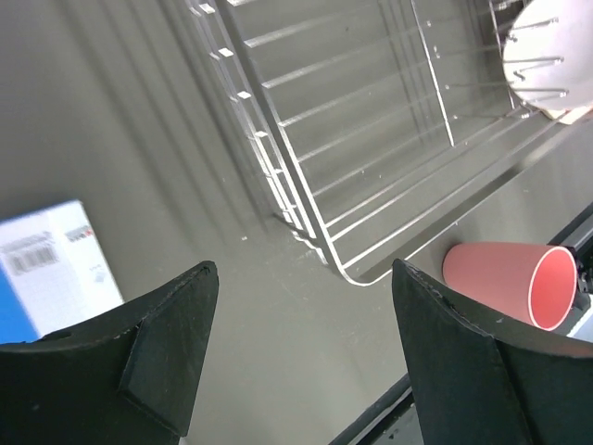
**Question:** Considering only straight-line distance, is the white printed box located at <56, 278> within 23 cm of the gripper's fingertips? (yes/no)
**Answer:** yes

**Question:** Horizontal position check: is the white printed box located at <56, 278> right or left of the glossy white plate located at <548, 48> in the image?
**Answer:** left

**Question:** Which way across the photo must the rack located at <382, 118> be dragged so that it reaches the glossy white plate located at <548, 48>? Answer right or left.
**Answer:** right

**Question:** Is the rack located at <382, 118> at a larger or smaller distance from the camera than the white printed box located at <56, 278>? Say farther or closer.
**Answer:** farther

